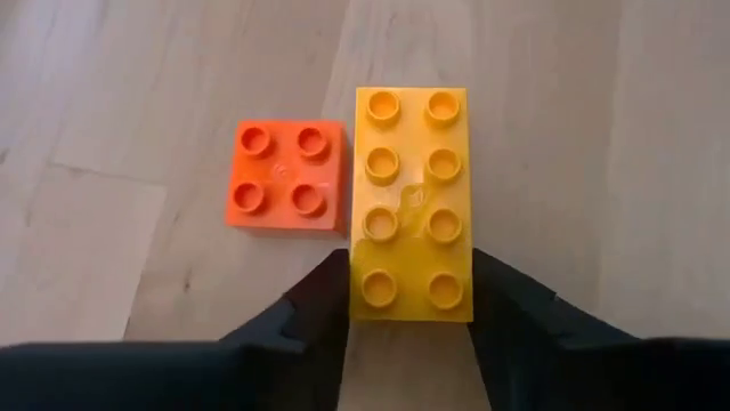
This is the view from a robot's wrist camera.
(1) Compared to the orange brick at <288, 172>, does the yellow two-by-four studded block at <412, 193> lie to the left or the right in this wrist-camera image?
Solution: right
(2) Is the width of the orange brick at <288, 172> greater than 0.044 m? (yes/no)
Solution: no
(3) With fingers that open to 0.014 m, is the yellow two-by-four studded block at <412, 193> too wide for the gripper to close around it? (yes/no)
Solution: yes
